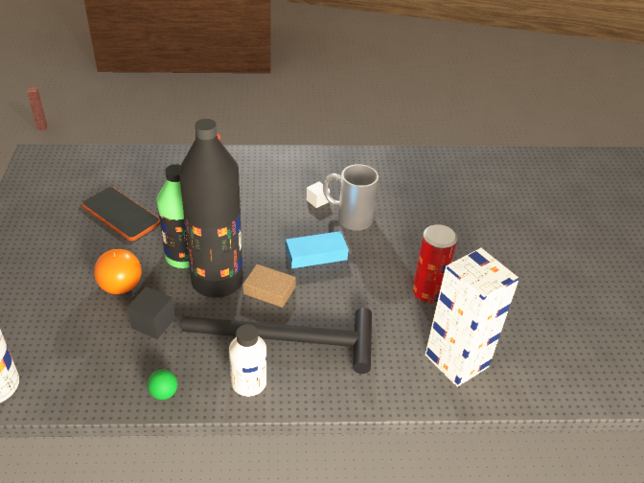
Compute the depth of the block at (316, 195) in camera coordinates.
Answer:
Looks like 132.9 cm.
Compute the depth of the can at (433, 262) in camera coordinates.
Answer:
Looks like 111.4 cm.
Compute the depth of the mug at (355, 196) in camera coordinates.
Answer:
Looks like 125.4 cm.
Compute the depth of the box at (269, 286) in camera coordinates.
Answer:
Looks like 115.7 cm.
